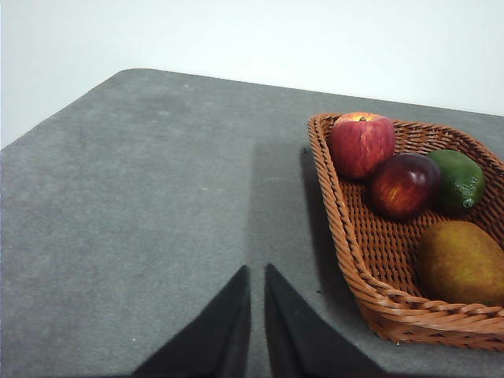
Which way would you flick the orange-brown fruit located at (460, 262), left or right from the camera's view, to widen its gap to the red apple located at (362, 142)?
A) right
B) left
A
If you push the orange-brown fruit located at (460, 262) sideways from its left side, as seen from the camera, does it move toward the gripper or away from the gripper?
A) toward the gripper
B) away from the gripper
B
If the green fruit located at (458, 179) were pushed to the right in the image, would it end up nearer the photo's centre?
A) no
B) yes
A
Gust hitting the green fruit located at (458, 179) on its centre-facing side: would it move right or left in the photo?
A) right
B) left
A
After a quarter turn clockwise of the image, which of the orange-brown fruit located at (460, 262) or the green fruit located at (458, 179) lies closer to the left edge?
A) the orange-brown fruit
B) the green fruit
A
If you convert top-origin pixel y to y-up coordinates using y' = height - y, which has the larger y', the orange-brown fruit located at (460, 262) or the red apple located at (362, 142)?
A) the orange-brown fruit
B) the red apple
B
